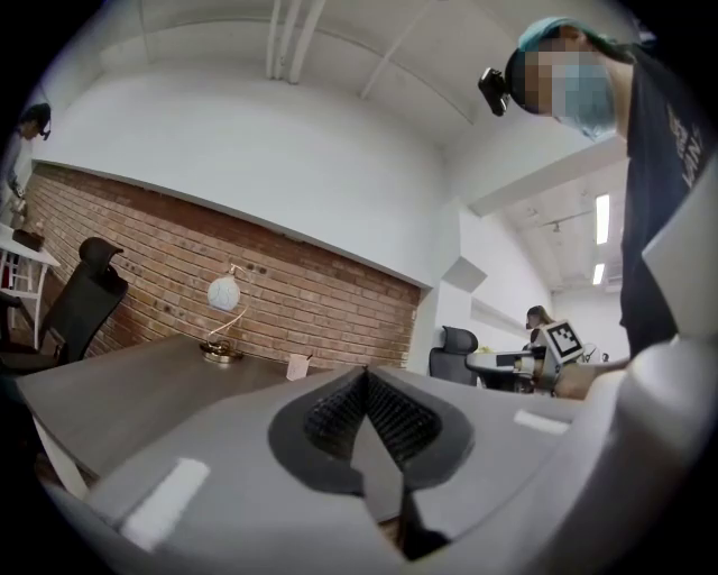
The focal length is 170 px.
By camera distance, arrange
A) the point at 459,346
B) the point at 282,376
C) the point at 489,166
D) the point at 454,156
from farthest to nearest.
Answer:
the point at 454,156
the point at 489,166
the point at 459,346
the point at 282,376

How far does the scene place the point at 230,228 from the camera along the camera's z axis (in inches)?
30.48

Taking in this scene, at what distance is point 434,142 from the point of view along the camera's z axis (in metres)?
1.515

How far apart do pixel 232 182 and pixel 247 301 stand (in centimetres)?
63.7

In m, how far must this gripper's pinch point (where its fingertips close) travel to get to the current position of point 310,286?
0.880

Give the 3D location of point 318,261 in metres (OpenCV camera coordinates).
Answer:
(-0.253, -0.146, 0.973)

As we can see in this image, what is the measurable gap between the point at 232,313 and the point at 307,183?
0.818 meters

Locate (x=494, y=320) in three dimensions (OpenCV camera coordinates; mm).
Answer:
(1654, 433, 1764)

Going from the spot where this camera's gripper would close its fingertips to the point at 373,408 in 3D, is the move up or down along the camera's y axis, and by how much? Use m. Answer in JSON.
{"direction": "down", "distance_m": 0.027}

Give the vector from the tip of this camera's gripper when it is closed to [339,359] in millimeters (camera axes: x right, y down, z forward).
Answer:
(-137, 388, 844)

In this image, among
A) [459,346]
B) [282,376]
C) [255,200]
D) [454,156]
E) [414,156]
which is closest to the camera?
[282,376]

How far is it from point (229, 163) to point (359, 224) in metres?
0.835

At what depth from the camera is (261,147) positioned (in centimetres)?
74.9

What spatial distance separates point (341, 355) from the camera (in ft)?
3.157

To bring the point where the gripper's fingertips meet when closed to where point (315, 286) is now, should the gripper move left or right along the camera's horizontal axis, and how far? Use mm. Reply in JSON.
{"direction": "left", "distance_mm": 268}

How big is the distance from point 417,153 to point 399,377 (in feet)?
6.258

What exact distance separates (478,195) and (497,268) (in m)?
0.991

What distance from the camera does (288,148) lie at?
82.1 centimetres

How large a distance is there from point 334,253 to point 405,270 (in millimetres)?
462

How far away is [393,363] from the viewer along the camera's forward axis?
1.105 m

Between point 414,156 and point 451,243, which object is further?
point 414,156

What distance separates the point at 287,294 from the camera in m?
0.880

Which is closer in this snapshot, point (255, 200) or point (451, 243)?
point (255, 200)

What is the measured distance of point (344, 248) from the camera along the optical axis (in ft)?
2.970

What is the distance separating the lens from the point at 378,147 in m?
1.130

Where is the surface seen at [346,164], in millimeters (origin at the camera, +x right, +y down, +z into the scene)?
(-99, -806, 979)
